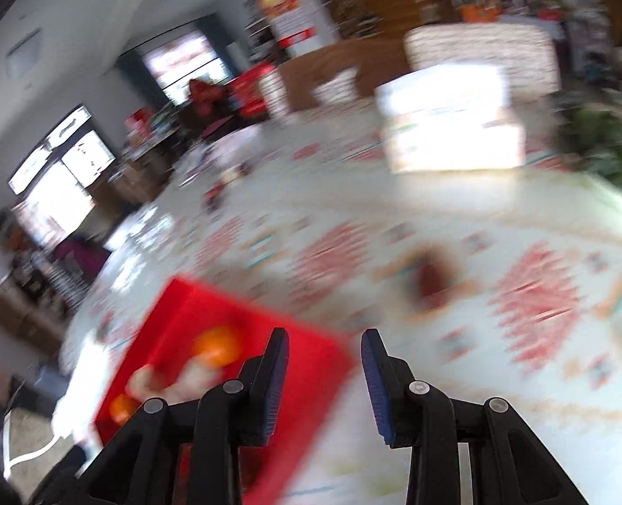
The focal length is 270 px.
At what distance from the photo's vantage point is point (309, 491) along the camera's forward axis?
12.2cm

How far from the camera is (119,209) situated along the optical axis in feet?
12.542

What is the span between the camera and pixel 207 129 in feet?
10.063

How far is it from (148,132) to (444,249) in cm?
436.2

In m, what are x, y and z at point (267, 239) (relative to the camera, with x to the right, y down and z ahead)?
(-0.051, -0.015, 0.312)

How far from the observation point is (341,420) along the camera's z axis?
15.0cm

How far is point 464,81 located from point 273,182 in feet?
0.989

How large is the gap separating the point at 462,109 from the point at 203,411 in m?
0.308

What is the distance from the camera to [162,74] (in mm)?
4147

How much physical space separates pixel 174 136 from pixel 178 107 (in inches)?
15.94

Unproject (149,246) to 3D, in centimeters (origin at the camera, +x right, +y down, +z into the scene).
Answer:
(-34.0, -1.6, 49.5)

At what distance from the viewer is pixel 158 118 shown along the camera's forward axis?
3056 millimetres

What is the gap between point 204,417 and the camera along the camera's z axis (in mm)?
62

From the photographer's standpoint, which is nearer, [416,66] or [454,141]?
[454,141]

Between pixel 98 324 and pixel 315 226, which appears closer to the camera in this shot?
pixel 315 226

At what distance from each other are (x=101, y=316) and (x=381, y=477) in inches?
22.33

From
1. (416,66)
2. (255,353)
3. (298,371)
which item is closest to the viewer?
(298,371)

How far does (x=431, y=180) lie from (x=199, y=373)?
0.287 m

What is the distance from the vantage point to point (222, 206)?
43.4 cm

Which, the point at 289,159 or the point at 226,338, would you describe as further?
the point at 289,159

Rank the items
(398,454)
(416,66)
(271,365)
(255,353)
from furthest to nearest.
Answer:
(416,66), (255,353), (398,454), (271,365)

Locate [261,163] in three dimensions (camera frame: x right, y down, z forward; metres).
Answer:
(-0.092, -0.166, 0.482)

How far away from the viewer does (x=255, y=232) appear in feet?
1.093
